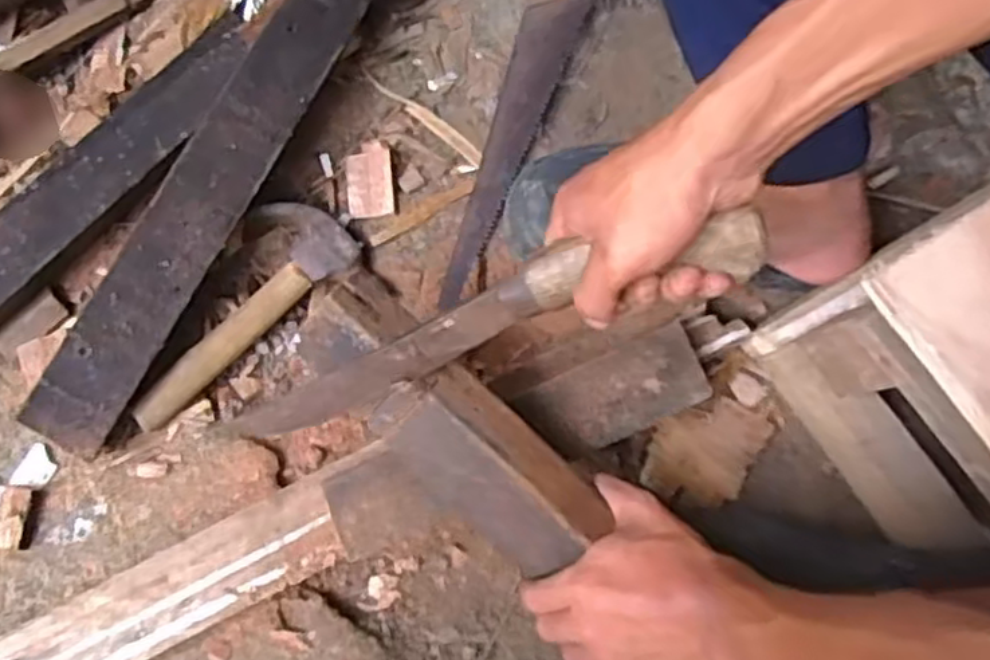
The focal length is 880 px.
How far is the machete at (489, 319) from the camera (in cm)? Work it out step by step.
Edge pixels: (228, 425), (764, 240)
True size ≈ 32.7 cm
Apparent size = √((764 - 228)² + (425 - 240)²) = 567 px
Distance = focal length × true size / apparent size = 880 × 32.7 / 567 = 50.8 cm
